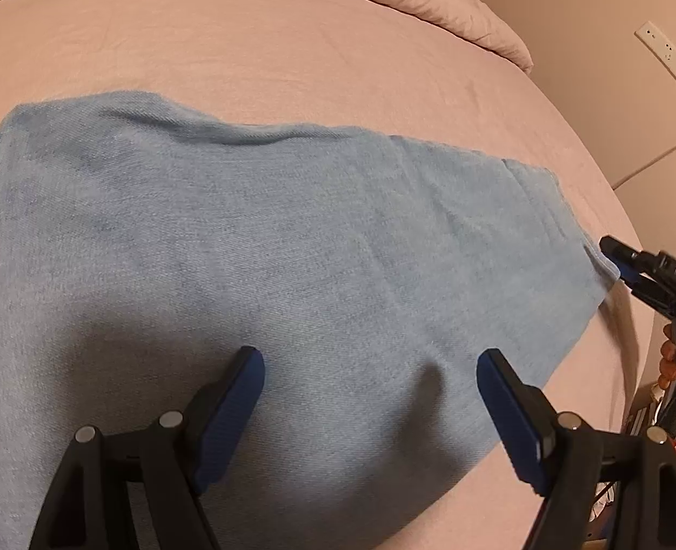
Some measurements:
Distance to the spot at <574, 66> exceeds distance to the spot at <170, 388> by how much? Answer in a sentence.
Measured from the camera, the spot at <574, 66> sits behind the spot at <170, 388> by 712 mm.

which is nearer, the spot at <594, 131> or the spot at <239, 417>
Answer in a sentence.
Of the spot at <594, 131> and the spot at <239, 417>, the one in front from the camera's view is the spot at <239, 417>.

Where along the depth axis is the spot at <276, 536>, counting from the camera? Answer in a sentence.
The depth at the spot at <276, 536> is 83 mm.

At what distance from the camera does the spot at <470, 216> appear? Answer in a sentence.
The estimated depth of the spot at <470, 216> from the camera is 194 mm.

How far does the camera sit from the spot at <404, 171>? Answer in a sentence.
The spot at <404, 171> is at a depth of 185 mm.

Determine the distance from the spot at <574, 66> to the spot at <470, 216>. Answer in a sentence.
Going straight from the spot at <574, 66> to the spot at <470, 216> covers 1222 mm.

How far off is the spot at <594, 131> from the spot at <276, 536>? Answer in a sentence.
The 3D distance between the spot at <276, 536> and the spot at <594, 131> comes to 1353 mm.

